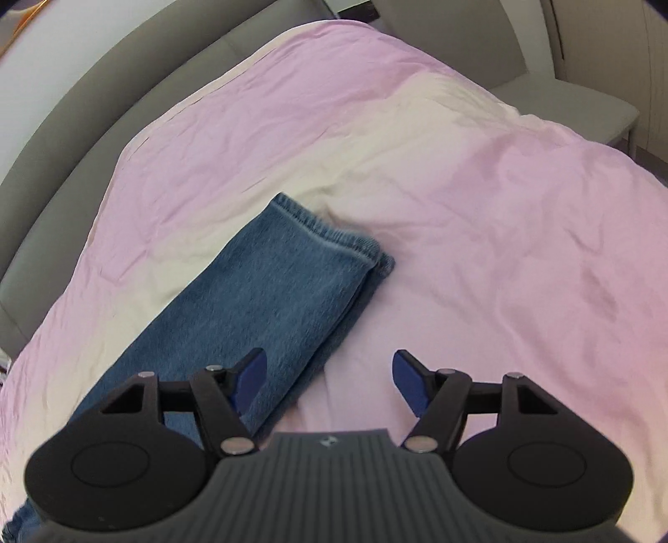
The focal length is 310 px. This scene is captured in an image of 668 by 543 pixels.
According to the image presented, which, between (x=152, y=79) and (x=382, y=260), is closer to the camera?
(x=382, y=260)

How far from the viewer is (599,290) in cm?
15.3

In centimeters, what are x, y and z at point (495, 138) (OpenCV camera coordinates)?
(15.6, -13.6, 24.7)

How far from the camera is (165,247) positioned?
39.9cm

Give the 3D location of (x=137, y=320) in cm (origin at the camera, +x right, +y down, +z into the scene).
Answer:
(-25.2, 5.2, 34.2)

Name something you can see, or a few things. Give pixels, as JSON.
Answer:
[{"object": "pants", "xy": [272, 309]}]

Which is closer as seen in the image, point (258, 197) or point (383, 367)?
point (383, 367)

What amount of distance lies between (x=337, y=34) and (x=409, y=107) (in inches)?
11.72

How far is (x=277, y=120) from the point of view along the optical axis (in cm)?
43.5

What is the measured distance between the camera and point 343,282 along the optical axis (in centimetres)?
22.2

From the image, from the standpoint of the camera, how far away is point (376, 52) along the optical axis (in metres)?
0.427

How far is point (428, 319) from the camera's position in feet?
0.667

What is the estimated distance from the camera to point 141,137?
0.558 metres

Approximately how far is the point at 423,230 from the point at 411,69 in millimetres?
340

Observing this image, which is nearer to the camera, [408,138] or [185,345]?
[185,345]

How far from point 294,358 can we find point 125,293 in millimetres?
344

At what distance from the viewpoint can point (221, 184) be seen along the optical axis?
42.0 centimetres

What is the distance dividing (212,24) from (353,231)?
77.1cm
